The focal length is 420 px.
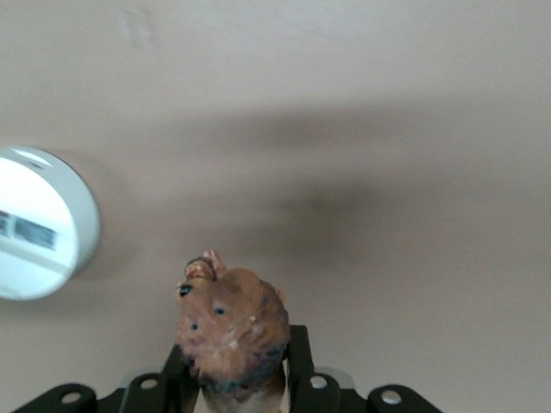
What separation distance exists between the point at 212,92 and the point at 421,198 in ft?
0.58

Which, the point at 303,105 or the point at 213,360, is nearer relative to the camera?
the point at 213,360

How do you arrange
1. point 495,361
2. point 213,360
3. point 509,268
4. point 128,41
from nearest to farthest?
point 213,360 < point 128,41 < point 509,268 < point 495,361

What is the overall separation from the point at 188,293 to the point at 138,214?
23.4cm

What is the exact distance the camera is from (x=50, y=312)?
37.8 centimetres

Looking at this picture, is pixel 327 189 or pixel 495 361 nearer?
pixel 327 189

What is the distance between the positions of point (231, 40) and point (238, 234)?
0.485ft

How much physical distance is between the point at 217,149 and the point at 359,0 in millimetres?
145

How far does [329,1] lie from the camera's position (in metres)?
0.28

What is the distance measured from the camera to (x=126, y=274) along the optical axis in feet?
1.18

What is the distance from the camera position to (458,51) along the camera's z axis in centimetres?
28.5

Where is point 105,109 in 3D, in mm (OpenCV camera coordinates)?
(-128, -73, 312)

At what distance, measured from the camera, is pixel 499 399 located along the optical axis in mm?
381

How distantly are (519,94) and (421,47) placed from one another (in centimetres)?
7.8

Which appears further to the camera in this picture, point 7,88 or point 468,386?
point 468,386

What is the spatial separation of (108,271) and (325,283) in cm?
18.5

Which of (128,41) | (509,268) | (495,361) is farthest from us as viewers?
(495,361)

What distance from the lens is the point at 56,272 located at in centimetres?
32.4

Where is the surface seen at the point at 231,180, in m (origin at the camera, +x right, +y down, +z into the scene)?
(-0.034, -0.021, 0.325)

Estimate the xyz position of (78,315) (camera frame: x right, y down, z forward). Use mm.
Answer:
(-177, 98, 377)

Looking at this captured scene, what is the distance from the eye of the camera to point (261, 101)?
0.996 feet

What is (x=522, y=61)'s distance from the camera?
28.5 cm

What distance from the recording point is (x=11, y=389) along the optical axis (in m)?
0.41
